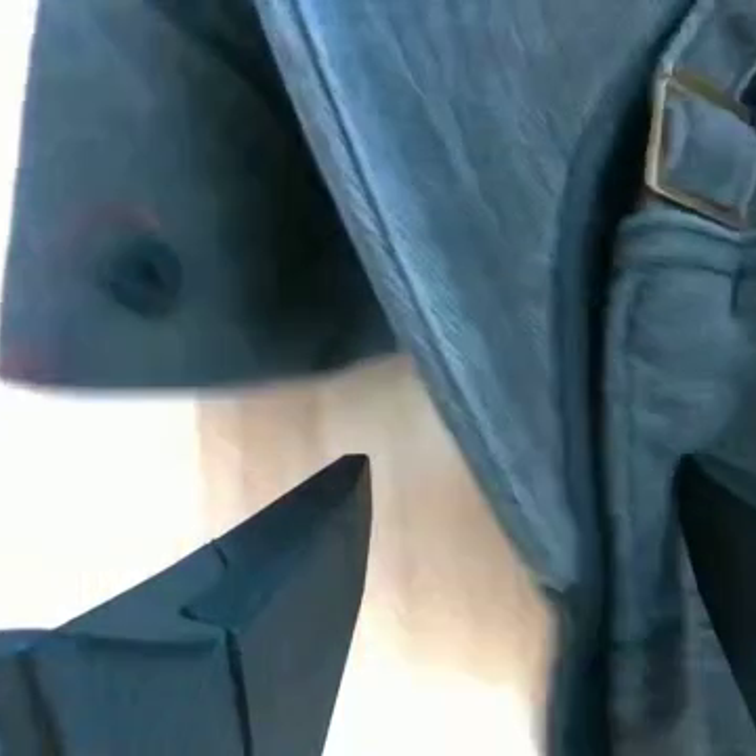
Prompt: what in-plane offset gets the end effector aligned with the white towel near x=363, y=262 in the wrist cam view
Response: The camera can't see the white towel from here.

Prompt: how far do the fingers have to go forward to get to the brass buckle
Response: Roughly 0.014 m.

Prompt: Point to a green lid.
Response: I can't spot any green lid.

